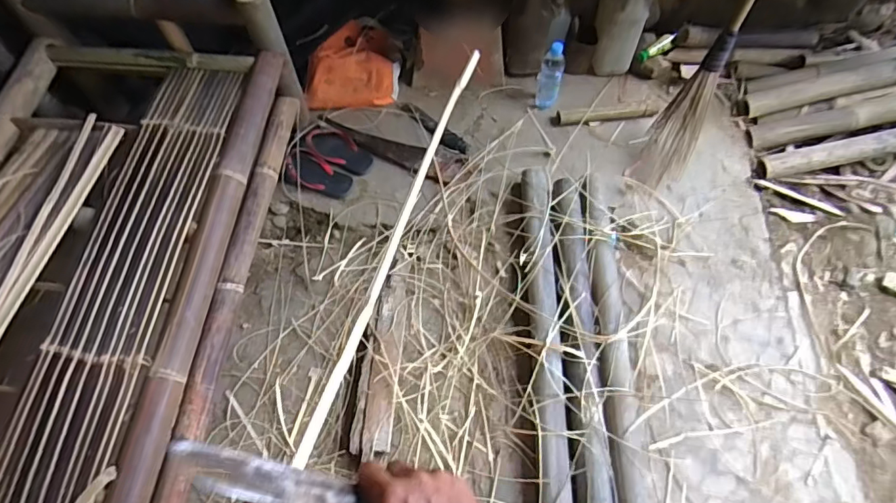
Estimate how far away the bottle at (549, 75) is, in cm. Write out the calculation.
Edge pixels: (558, 40), (542, 109)
True size ≈ 20.8 cm
Size in the image = √((558 - 542)² + (109 - 40)²) = 71 px
Focal length ≈ 520 px
Distance from the camera = focal length × true size / size in the image = 520 × 20.8 / 71 = 152.3 cm
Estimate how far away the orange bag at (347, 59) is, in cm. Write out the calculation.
Edge pixels: (307, 68), (400, 68)
True size ≈ 28.3 cm
Size in the image = 400 - 307 = 93 px
Distance from the camera = focal length × true size / size in the image = 520 × 28.3 / 93 = 158.2 cm
